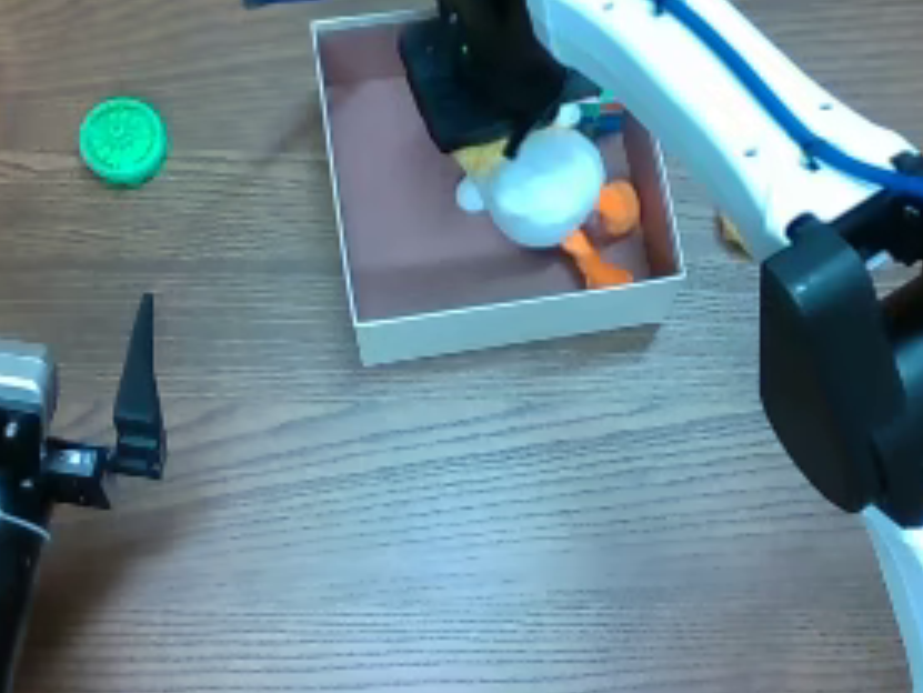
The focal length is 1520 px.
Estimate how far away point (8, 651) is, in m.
0.672
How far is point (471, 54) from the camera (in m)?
0.770
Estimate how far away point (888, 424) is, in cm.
54.5
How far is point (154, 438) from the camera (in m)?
0.710
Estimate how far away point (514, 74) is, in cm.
76.4
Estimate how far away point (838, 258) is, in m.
0.520
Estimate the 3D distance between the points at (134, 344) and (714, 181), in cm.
30.0
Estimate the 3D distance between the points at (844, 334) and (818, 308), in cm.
1.6
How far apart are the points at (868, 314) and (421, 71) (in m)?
0.353
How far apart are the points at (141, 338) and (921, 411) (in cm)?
36.8
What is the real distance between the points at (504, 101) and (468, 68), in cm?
2.8
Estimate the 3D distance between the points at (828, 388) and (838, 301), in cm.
3.4
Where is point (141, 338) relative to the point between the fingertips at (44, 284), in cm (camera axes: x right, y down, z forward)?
5.3, 2.5, -2.2
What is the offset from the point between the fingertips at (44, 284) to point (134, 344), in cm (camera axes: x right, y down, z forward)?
5.0, 2.8, -2.5
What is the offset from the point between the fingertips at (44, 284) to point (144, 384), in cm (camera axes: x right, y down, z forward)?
5.9, 4.5, -4.1
